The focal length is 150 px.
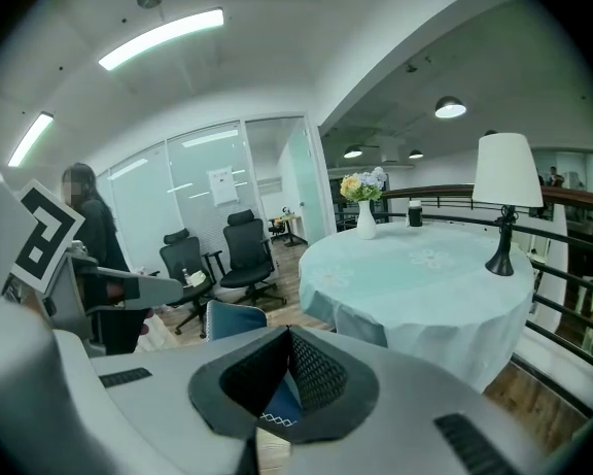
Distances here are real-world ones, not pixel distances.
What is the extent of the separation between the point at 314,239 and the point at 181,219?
2259 millimetres

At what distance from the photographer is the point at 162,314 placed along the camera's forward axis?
5.452 feet

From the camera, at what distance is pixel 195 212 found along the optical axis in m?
1.84

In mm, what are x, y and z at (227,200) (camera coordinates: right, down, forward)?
(-924, -505, 1954)

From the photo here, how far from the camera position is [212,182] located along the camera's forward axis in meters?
1.87

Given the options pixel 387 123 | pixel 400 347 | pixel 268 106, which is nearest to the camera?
pixel 400 347

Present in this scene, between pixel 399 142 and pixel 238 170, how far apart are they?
18.024 ft

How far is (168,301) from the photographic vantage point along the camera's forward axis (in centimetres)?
12.0

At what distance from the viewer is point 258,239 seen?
1.86 metres

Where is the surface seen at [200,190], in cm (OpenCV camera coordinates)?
(-127.1, -64.7, 183.5)

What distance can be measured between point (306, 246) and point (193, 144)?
2.97m

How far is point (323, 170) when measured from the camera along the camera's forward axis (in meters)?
2.28

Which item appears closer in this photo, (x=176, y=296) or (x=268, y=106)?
(x=176, y=296)

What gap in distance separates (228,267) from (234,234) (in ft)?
1.67

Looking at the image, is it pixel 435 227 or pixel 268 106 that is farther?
pixel 268 106

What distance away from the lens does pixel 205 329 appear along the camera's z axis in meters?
1.29

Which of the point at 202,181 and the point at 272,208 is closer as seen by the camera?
the point at 202,181

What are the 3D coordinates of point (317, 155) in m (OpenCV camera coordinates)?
(0.323, -1.251, 2.221)

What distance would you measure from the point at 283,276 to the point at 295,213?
223.4cm

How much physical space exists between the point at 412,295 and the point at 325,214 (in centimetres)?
213.1

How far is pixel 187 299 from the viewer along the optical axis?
1.23 m

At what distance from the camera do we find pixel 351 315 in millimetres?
330

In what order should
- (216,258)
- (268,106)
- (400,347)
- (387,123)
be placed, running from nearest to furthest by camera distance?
(400,347) < (216,258) < (268,106) < (387,123)
